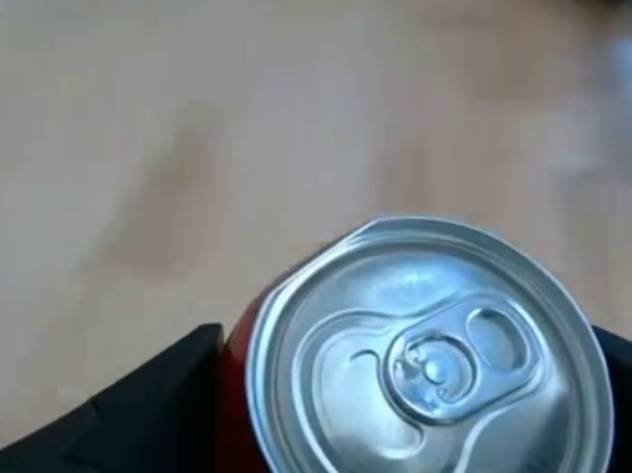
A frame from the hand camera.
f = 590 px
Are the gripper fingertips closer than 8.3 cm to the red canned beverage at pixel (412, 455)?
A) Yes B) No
A
